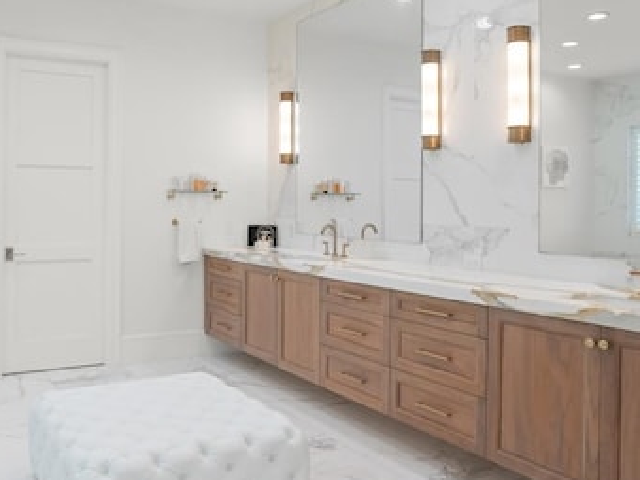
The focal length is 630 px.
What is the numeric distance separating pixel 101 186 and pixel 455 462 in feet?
9.91

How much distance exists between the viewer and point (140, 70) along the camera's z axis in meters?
4.62

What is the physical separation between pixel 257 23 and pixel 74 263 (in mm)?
2494

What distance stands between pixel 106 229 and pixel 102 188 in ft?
1.04

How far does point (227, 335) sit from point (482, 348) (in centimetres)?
239

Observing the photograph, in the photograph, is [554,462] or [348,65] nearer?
[554,462]

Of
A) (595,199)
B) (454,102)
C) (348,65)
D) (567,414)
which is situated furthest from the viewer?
(348,65)

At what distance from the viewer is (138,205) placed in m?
4.67

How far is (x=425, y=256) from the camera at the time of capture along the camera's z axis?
12.7ft

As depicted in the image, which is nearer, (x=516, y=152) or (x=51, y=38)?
(x=516, y=152)

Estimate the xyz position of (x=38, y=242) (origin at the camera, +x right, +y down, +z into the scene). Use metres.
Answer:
(-2.04, 0.02, 4.30)

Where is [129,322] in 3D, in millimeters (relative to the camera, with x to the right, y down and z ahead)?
(-1474, 635, 4689)

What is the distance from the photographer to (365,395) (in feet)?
11.4

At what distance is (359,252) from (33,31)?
278cm

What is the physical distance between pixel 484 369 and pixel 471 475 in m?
0.62

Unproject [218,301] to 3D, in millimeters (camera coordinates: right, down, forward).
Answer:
(-808, 479, 4858)

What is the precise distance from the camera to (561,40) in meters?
3.12

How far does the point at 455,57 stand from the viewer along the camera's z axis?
3656 mm

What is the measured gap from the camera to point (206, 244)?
497 centimetres

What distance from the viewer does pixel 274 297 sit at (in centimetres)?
421

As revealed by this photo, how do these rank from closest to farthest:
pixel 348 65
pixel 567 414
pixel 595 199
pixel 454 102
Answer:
pixel 567 414, pixel 595 199, pixel 454 102, pixel 348 65

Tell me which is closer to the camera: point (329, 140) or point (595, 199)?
point (595, 199)

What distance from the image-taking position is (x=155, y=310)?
15.8 ft
